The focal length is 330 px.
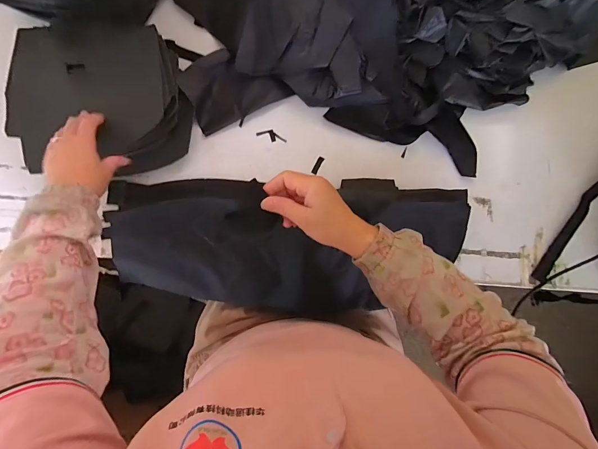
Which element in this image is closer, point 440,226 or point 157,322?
point 440,226

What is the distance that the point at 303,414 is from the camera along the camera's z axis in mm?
271

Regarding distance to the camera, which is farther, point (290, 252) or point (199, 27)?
point (199, 27)

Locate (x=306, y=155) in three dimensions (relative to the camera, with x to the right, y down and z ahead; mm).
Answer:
(14, -120, 586)

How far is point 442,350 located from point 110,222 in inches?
21.05

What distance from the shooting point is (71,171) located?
422 millimetres

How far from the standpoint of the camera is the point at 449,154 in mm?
585

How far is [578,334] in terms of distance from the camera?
4.161ft

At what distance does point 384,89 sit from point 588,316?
1272 millimetres

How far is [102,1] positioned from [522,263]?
2.635ft

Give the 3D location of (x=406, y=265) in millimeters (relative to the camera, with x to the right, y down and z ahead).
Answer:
(117, 45, 358)

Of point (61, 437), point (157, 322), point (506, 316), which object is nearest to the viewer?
point (61, 437)

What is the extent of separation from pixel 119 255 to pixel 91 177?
0.543 feet

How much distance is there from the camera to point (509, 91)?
0.59 m

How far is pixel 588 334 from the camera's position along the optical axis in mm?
1246

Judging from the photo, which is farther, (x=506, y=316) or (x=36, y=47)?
(x=36, y=47)

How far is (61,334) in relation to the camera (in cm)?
32.4

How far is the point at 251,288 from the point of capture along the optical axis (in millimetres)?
552

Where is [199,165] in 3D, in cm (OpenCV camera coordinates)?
(-17.3, -10.1, 57.3)

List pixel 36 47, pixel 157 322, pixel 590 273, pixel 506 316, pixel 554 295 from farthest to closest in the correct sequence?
pixel 157 322 → pixel 554 295 → pixel 590 273 → pixel 36 47 → pixel 506 316

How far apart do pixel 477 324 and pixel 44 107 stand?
0.65 metres

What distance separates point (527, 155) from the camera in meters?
0.58

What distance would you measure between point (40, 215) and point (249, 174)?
11.94 inches
